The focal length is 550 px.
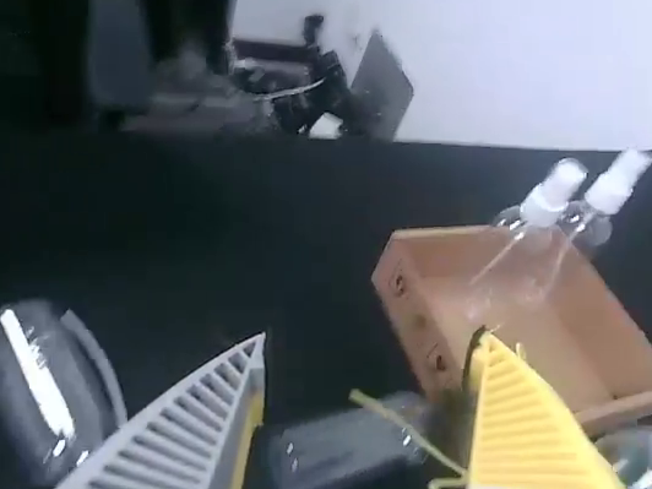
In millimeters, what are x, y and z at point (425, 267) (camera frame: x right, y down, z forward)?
(77, 18, 421)

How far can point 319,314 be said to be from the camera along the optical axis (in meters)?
0.408

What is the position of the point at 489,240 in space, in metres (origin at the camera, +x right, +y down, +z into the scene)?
(0.125, -0.003, 0.418)

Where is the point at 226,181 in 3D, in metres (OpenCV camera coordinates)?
(-0.087, -0.054, 0.484)

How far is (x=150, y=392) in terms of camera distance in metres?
0.341

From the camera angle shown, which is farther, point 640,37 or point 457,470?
point 640,37

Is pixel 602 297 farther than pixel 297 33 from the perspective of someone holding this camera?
No

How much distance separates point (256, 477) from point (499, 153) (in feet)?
1.382

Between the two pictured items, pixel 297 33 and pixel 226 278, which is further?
pixel 297 33

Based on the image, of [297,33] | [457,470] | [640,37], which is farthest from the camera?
[297,33]

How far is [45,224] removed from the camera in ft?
1.376

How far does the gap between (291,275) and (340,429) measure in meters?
0.133

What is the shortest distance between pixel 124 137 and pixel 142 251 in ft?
0.457

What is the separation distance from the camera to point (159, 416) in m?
0.094

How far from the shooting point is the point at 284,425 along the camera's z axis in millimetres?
339

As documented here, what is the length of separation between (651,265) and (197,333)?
1.384 ft

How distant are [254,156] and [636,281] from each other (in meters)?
0.370

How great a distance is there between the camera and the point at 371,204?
503 mm

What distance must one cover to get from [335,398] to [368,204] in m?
0.202

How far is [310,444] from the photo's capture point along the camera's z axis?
330mm

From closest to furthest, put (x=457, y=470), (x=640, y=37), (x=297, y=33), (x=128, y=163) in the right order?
(x=457, y=470) → (x=128, y=163) → (x=640, y=37) → (x=297, y=33)

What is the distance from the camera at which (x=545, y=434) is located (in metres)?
0.093

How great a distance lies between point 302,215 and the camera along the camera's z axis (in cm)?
47.7
